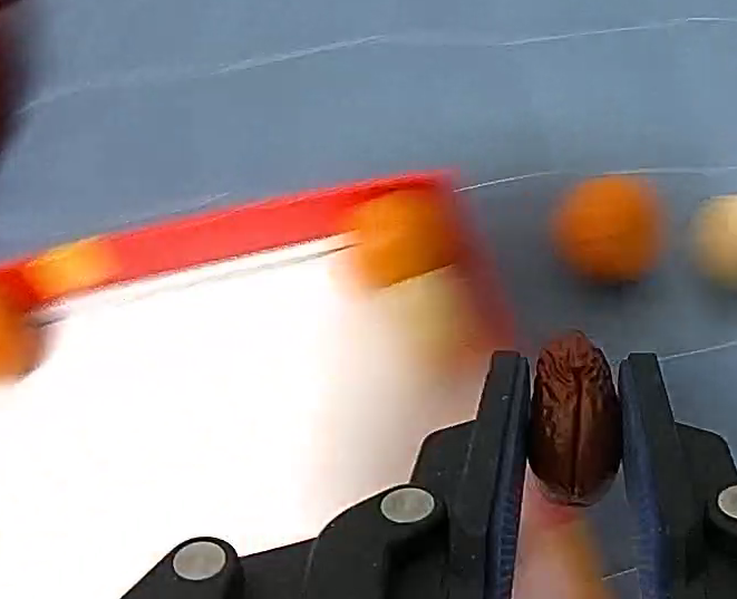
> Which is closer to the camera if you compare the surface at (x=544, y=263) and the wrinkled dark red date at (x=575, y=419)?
The wrinkled dark red date at (x=575, y=419).
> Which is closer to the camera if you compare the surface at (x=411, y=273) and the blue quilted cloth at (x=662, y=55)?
The surface at (x=411, y=273).
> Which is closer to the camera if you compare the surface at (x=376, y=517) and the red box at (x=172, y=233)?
The surface at (x=376, y=517).
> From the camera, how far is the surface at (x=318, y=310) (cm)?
22.1 centimetres.
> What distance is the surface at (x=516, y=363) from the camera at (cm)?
11.9 centimetres.
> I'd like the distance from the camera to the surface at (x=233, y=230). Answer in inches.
8.7 inches.
